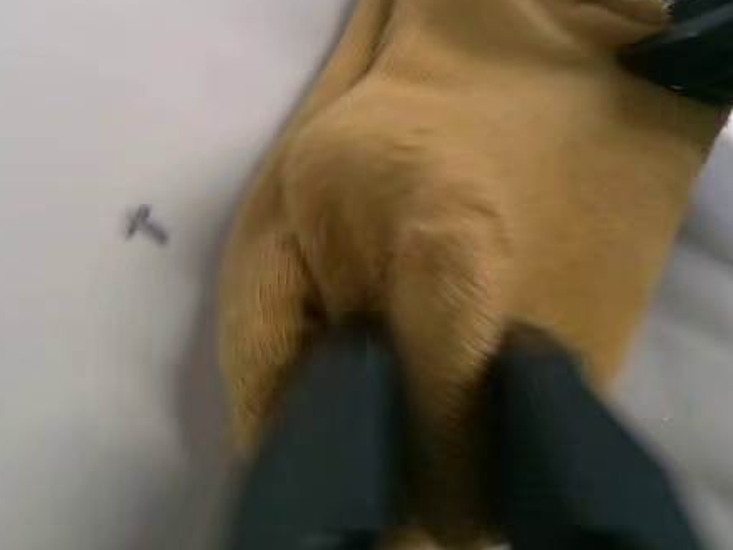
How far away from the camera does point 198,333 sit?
9.9 centimetres

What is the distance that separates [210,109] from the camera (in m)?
0.129

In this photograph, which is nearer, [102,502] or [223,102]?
[102,502]

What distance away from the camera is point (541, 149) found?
144 mm

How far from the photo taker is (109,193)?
0.358 feet

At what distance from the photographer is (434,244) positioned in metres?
0.082

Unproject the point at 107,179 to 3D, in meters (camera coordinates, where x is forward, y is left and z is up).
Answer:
(0.111, 0.043, 0.016)

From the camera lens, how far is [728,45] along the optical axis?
0.527ft

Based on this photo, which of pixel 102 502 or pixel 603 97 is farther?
pixel 603 97

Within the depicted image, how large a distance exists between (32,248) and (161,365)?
2.7 cm

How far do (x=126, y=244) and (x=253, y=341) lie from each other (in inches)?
1.17

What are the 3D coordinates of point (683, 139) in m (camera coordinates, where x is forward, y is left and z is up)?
(0.166, -0.080, 0.034)

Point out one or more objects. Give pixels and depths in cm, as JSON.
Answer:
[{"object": "mustard sock", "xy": [486, 203], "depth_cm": 8.9}]

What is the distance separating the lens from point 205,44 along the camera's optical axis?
5.50 inches

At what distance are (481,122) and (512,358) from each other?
0.078 metres

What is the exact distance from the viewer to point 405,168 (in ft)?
0.305

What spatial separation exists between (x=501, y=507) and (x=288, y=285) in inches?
1.62
